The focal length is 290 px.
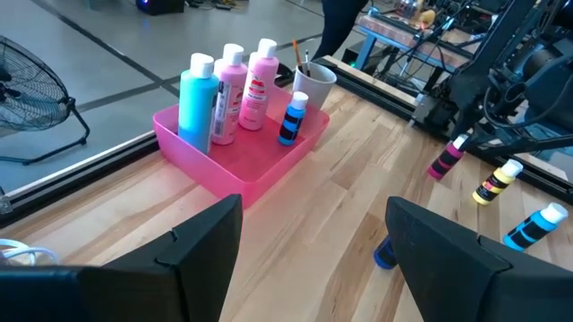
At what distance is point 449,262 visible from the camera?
0.071 meters

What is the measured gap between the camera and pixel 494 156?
70.8 cm

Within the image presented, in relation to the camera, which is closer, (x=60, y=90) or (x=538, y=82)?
(x=538, y=82)

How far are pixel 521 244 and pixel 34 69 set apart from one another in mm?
1647

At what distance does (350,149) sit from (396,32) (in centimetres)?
132.1

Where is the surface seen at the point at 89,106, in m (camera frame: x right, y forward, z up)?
(-1.221, 1.761, 0.346)

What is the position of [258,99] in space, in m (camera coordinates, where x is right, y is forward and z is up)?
(-0.052, 0.507, 0.111)

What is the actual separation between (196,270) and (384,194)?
0.491 meters

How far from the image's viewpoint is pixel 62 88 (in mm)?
1228

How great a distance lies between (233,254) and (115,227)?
31.1 centimetres

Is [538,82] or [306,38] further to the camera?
[306,38]

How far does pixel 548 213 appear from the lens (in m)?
0.451

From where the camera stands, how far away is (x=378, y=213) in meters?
0.478

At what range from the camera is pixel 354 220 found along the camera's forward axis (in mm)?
454

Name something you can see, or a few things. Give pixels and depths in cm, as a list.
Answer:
- tiny blue bottle [293,117]: 50.6 cm

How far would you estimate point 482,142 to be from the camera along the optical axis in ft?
1.670

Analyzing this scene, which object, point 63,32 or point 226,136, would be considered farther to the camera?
point 63,32

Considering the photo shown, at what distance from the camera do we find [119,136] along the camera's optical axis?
1.643 meters
